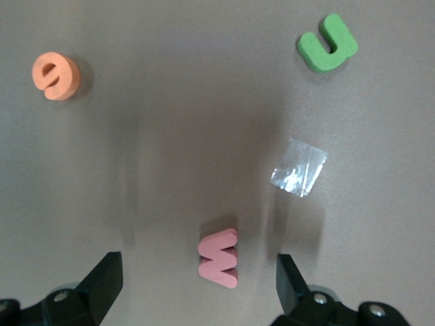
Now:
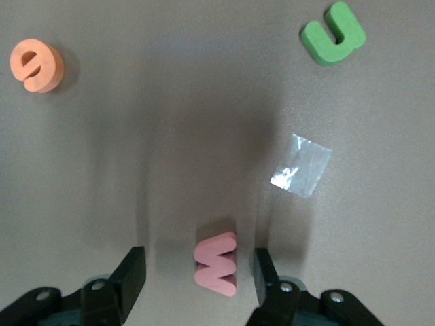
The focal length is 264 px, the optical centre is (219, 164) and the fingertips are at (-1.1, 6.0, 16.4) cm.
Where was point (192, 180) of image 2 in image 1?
[197, 180]
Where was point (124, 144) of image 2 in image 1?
[134, 146]
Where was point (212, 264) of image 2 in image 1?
[215, 258]
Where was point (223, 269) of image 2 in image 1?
[225, 263]
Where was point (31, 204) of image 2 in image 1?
[50, 202]
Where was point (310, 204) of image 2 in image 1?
[306, 203]
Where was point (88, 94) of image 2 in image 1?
[101, 101]
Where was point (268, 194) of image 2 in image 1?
[267, 193]
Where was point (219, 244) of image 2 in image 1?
[221, 240]
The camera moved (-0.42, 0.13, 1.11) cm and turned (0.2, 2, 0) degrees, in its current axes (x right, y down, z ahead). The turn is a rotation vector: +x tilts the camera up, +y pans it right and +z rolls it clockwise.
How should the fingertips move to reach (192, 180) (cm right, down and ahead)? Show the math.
Same point in image 1: (197, 180)
Lens distortion: small
Corrected for the turn = (197, 180) rotated by (-0.2, -2, 0) degrees = (188, 181)
Parallax in x = 188 - 192 = -4 px, too small to triangulate
Depth: about 15.0 cm
Right of the camera = (x - centre x) * depth / focal length = (192 - 219) * 15.0 / 264 = -1.5 cm
Down from the camera = (y - centre y) * depth / focal length = (180 - 164) * 15.0 / 264 = 0.9 cm
Offset = (right, down, depth) - fingertips = (-1.5, 0.9, 15.0) - (-1.1, 6.0, 16.4) = (-0.4, -5.1, -1.4) cm
Between the fingers? no
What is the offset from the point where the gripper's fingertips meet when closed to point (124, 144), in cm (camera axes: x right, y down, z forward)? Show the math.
Same point in image 1: (134, 146)
Lens distortion: small
Corrected for the turn = (134, 146) rotated by (-0.2, -2, 0) degrees = (124, 147)
Parallax in y = 147 - 144 = 3 px, too small to triangulate
Depth: about 15.0 cm
Right of the camera = (x - centre x) * depth / focal length = (124 - 219) * 15.0 / 264 = -5.4 cm
Down from the camera = (y - centre y) * depth / focal length = (144 - 164) * 15.0 / 264 = -1.1 cm
Offset = (right, down, depth) - fingertips = (-5.4, -1.1, 15.0) - (-1.1, 6.0, 16.4) = (-4.3, -7.1, -1.4) cm
Between the fingers? no
